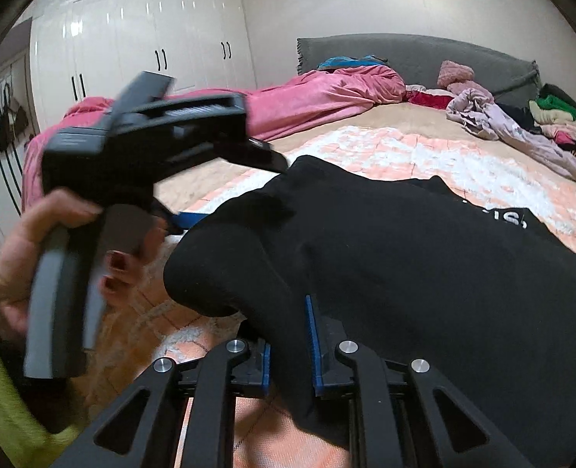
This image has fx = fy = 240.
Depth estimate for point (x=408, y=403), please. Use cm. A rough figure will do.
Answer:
5
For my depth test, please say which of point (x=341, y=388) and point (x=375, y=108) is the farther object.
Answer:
point (x=375, y=108)
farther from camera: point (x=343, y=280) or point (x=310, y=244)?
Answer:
point (x=310, y=244)
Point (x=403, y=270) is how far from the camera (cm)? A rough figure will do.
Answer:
13
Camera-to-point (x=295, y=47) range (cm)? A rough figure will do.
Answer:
192
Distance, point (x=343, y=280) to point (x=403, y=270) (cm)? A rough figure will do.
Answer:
4
